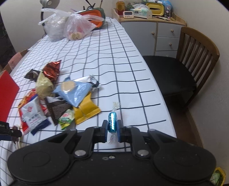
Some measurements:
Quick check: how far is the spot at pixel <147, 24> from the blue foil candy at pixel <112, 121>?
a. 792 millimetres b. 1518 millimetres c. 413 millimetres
a.
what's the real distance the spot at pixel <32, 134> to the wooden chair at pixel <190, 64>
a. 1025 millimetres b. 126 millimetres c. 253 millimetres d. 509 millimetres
a.
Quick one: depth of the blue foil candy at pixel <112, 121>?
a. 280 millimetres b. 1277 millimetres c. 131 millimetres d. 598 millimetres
c.
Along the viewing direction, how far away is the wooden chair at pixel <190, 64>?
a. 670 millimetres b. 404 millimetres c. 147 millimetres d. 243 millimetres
a.
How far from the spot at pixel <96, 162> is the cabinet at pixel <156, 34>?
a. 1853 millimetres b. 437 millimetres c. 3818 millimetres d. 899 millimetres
d.
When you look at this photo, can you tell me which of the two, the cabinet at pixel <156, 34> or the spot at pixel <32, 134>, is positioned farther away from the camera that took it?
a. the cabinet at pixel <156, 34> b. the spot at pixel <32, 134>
a.
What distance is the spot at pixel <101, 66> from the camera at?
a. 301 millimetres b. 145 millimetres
a.
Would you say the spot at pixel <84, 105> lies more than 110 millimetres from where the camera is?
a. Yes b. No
a.
